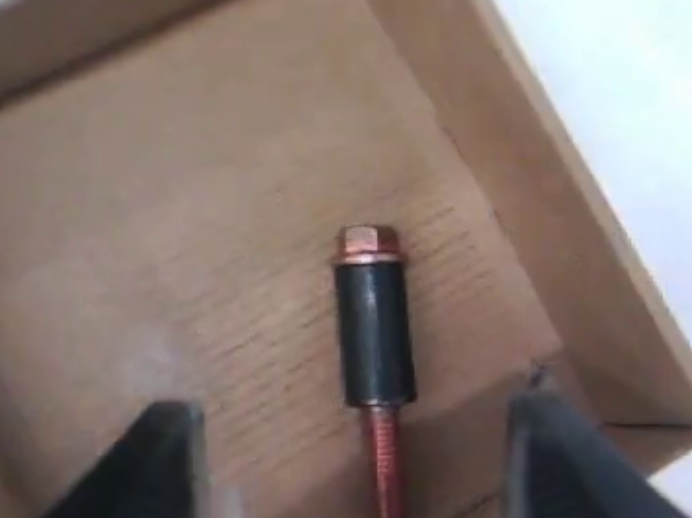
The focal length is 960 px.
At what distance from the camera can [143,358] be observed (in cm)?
27.0

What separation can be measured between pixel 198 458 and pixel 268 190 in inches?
6.85

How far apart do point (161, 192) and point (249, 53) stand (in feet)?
0.159

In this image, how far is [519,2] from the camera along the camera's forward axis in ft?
0.960

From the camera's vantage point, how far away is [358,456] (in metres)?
0.273

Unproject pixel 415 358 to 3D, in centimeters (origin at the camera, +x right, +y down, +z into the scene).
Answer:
(2.0, 2.8, 27.7)

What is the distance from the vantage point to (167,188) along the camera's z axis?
0.899 feet

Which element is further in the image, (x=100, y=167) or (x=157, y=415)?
(x=100, y=167)

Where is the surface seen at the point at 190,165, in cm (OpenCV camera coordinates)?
(-4.5, -2.7, 27.5)

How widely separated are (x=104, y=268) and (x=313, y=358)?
6.4 cm

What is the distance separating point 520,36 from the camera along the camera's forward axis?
292 millimetres

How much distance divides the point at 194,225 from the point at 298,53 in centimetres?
6.0

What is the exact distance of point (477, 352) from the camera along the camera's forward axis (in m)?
0.280

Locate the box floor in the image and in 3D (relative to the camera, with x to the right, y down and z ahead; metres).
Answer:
(114, 259), at (-0.065, 0.000, 0.271)

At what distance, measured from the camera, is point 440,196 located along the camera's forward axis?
0.932 ft

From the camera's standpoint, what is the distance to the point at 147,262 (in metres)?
0.272

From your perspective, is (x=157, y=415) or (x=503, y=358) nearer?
(x=157, y=415)
